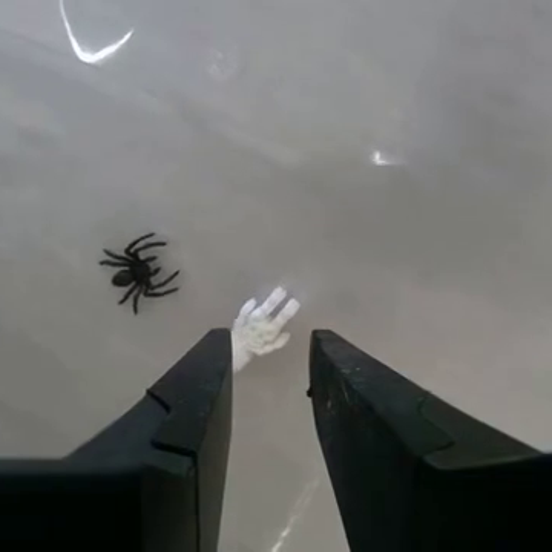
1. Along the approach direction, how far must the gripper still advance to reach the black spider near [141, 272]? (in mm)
roughly 81 mm
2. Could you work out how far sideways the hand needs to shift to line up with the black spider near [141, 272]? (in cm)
left: 4.6 cm
